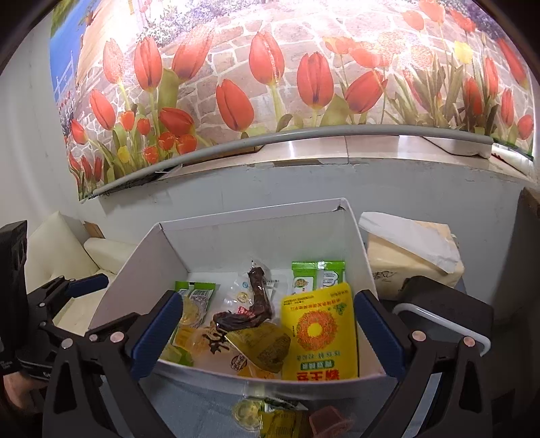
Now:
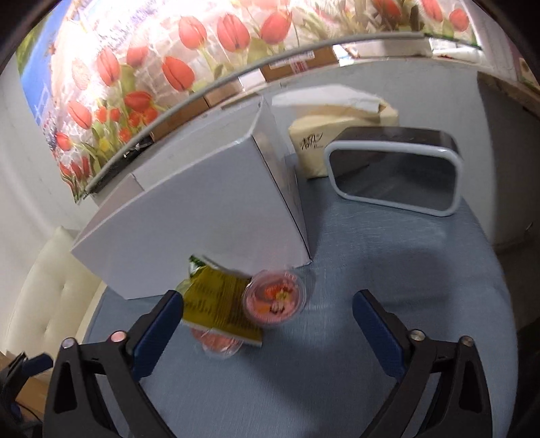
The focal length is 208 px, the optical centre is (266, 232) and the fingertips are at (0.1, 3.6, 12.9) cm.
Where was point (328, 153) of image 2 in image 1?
[401, 308]
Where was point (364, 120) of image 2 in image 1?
[435, 271]
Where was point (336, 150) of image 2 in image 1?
[411, 311]
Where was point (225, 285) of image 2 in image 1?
[296, 424]
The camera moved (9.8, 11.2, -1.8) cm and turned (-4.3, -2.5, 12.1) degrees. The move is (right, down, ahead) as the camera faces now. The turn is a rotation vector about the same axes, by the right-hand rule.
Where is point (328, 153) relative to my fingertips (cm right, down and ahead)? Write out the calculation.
Same point in image 1: (401, 308)
Lens distortion: too large to triangulate
Estimated depth: about 18.5 cm
Right of the camera: about 6.0 cm
Down from the camera: about -7.7 cm
Offset = (right, down, depth) - fingertips = (6.0, -7.7, 18.5) - (0.1, 3.6, 12.9) = (5.9, -11.3, 5.6) cm
Would the fingertips close on that exact spot? no
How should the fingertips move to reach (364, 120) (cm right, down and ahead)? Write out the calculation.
Same point in image 1: (435, 271)
Lens distortion: too large to triangulate
Estimated depth: about 17.9 cm
Right of the camera: about 10.5 cm
Down from the camera: about -11.9 cm
Offset = (right, down, depth) - fingertips = (10.5, -11.9, 17.9) - (0.1, 3.6, 12.9) = (10.4, -15.5, 5.0) cm
Would the fingertips close on that exact spot? no
